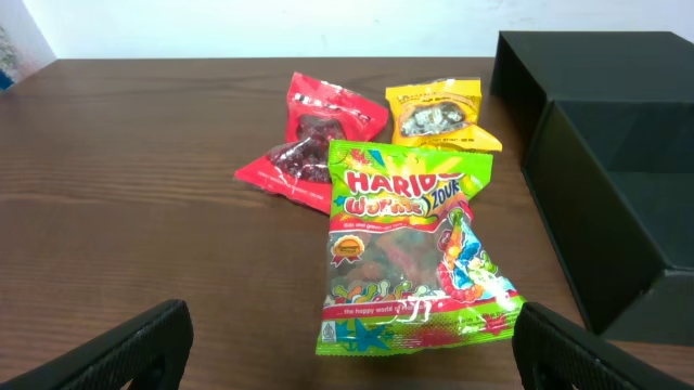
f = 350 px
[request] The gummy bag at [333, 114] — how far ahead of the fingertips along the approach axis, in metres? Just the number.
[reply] 0.289
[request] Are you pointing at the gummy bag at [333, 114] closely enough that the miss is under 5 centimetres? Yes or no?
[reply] Yes.
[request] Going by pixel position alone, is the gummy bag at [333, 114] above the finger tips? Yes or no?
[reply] Yes.
